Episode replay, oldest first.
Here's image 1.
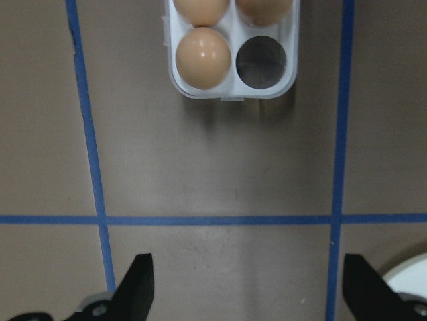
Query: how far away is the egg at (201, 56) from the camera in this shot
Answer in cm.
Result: about 23.4 cm
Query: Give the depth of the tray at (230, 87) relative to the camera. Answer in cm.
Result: about 26.5 cm
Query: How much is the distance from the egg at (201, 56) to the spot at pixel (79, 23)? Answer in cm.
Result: about 13.7 cm
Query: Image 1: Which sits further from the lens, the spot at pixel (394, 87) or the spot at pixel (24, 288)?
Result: the spot at pixel (24, 288)
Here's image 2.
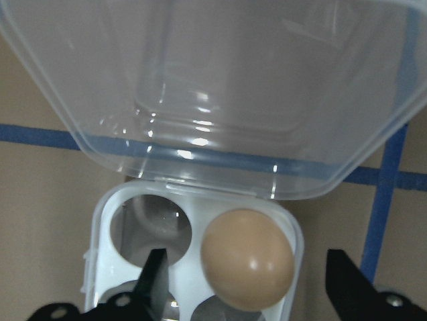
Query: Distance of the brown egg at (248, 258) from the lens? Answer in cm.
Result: about 12.9 cm
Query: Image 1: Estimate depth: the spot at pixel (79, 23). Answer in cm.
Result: about 29.0 cm
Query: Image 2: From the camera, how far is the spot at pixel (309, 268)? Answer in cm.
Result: about 18.5 cm
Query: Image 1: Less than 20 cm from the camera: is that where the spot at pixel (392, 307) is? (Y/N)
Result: Y
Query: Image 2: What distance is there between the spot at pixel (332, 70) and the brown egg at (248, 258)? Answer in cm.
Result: about 11.0 cm
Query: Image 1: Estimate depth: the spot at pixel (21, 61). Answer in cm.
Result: about 30.1 cm
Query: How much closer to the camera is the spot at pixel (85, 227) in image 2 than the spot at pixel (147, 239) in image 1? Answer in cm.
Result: 15.3 cm
